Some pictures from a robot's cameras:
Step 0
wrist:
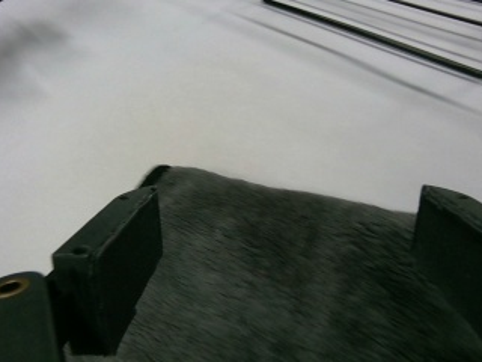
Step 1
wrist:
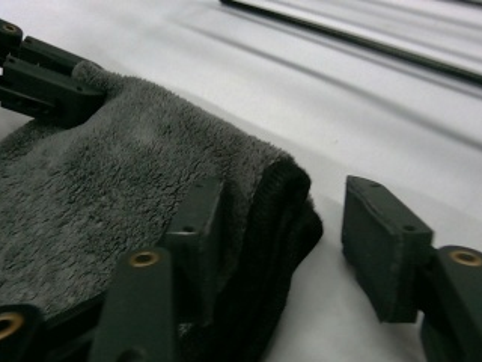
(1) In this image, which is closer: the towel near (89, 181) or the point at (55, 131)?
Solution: towel near (89, 181)
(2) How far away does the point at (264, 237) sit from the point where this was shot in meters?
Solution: 0.092
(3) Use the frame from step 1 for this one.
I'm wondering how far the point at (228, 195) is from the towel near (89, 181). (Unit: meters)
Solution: 0.053
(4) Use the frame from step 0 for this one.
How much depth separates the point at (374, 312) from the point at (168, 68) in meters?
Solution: 0.157
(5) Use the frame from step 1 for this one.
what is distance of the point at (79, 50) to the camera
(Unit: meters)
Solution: 0.224
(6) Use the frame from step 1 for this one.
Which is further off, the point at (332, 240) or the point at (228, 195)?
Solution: point at (332, 240)
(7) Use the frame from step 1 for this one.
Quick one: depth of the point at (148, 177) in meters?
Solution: 0.103
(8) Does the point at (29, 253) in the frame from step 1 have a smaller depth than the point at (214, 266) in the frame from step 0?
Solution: Yes.
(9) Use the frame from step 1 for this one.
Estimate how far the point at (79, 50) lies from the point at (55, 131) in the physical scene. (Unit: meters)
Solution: 0.097
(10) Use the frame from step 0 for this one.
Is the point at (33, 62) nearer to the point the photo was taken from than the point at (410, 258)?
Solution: No.
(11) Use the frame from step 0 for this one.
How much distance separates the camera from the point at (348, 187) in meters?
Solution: 0.169
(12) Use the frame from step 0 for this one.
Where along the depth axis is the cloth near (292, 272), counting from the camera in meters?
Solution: 0.132
